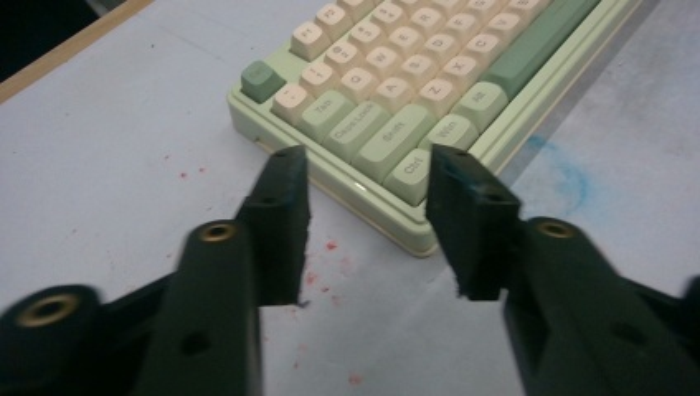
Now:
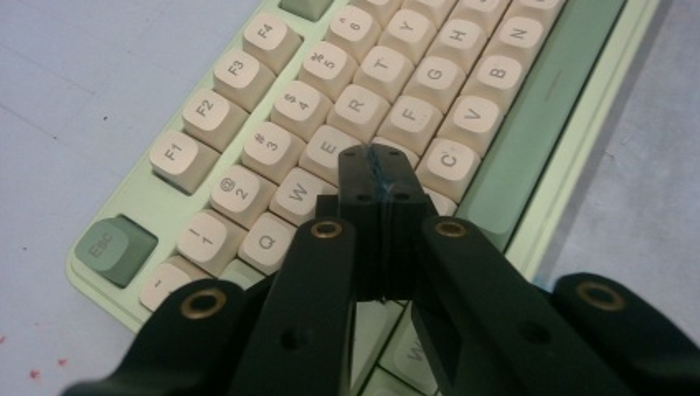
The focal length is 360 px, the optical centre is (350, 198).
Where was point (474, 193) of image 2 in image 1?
[496, 61]
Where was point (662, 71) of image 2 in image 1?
[658, 24]
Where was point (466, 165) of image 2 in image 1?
[492, 45]
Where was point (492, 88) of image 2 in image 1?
[518, 9]
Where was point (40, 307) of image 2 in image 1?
[192, 142]
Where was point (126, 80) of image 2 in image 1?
[269, 28]
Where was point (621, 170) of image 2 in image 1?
[615, 80]
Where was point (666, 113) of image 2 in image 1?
[657, 47]
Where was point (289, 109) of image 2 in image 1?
[382, 16]
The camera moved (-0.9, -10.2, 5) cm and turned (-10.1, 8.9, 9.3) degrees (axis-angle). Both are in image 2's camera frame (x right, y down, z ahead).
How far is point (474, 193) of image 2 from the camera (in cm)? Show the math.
Same point in image 1: (496, 61)
Lens distortion: small
Corrected for the turn = (496, 61) rotated by (10.1, -8.9, -9.3) degrees = (415, -28)
Disparity in y = -28 - 193 = -221 px
Pixels from centre = -28 - 198 = -226 px
Depth = (focal length * move down - pixels from centre * move ahead) / disparity = (360 * (-10.2) - (-226) * 5) / (-221) = (-3672 - (-1130)) / (-221) = -2542 / (-221) = 11.5 cm
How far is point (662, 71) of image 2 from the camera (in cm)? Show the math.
Same point in image 1: (658, 24)
Lens distortion: small
Corrected for the turn = (658, 24) rotated by (10.1, -8.9, -9.3) degrees = (564, -82)
Disparity in y = -82 - 71 = -153 px
Pixels from centre = -82 - 198 = -280 px
Depth = (focal length * move down - pixels from centre * move ahead) / disparity = (360 * (-10.2) - (-280) * 5) / (-153) = (-3672 - (-1400)) / (-153) = -2272 / (-153) = 14.8 cm
